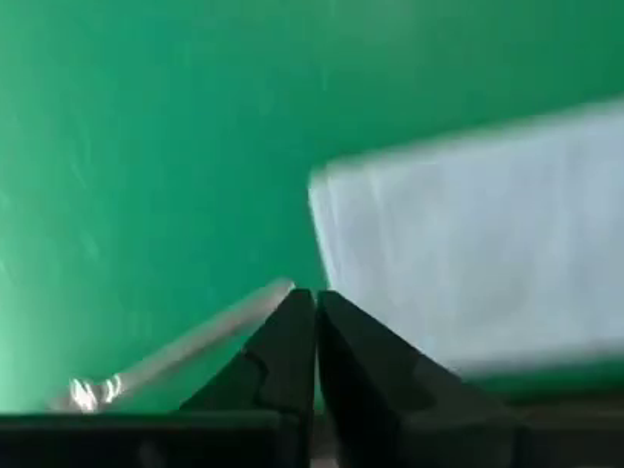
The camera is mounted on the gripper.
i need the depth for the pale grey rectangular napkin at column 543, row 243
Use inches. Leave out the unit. 12
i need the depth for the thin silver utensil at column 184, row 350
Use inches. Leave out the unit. 13
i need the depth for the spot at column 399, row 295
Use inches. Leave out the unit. 12
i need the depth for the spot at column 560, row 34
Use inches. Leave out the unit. 11
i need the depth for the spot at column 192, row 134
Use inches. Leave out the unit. 11
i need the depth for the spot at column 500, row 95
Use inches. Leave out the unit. 11
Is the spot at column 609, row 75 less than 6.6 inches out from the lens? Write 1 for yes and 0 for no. 0
